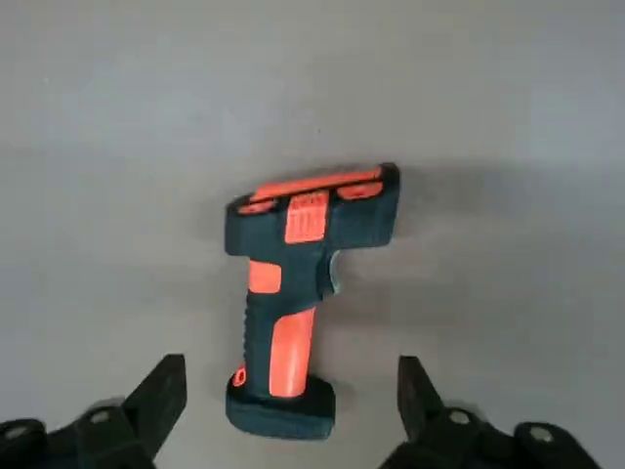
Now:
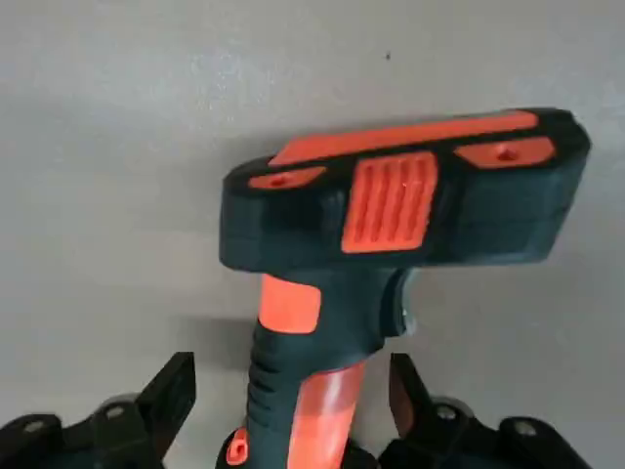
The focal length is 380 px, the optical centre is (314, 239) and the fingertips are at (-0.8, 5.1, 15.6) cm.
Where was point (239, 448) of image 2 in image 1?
[240, 375]
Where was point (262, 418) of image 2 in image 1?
[252, 348]
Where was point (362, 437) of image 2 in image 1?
[319, 370]
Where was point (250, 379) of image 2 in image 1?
[245, 327]
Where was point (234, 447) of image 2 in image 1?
[238, 375]
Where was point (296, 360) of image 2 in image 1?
[270, 308]
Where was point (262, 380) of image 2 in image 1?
[251, 323]
